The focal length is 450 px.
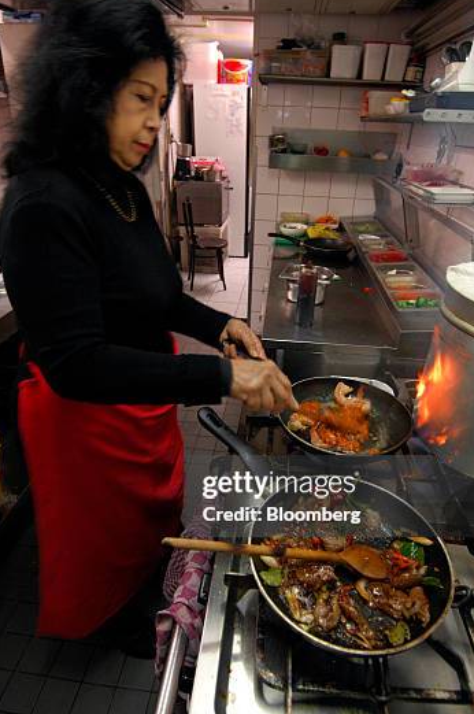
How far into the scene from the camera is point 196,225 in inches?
201

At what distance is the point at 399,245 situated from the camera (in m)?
2.46

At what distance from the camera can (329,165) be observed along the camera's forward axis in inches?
115

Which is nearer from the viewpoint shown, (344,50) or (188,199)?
(344,50)

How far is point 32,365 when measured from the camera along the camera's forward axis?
1147mm

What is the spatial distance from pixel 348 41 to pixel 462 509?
2967 millimetres

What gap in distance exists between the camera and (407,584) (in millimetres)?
725

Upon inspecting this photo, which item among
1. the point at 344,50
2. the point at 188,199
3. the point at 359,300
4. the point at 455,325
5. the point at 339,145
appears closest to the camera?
the point at 455,325

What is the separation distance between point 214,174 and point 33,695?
15.7ft

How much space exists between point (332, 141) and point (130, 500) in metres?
2.76

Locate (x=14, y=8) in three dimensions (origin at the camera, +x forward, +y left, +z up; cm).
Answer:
(295, 143, 224)

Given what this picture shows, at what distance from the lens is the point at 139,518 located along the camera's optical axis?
1338 mm

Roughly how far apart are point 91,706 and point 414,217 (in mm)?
2364

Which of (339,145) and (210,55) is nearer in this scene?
(339,145)

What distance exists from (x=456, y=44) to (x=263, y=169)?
162 cm

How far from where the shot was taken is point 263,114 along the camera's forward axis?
10.1ft

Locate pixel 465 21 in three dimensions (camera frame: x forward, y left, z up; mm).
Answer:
(1855, -954, 1403)

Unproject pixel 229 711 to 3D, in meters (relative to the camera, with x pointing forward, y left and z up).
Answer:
(0.59, 0.01, -0.46)

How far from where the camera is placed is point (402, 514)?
0.84 metres

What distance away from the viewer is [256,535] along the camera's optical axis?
2.60ft

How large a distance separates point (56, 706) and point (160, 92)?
67.4 inches

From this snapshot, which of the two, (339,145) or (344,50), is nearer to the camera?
(344,50)

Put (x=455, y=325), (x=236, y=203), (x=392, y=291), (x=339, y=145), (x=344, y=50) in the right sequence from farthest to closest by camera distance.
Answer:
(x=236, y=203) → (x=339, y=145) → (x=344, y=50) → (x=392, y=291) → (x=455, y=325)
